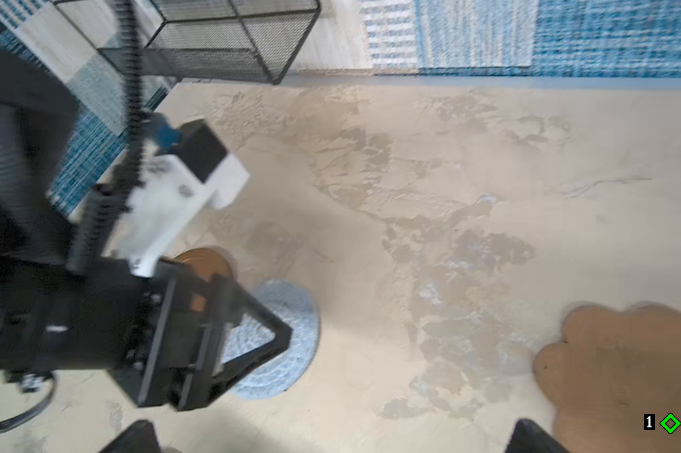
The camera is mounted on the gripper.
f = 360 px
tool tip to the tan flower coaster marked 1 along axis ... 7.9 centimeters
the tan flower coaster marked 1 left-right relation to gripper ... right
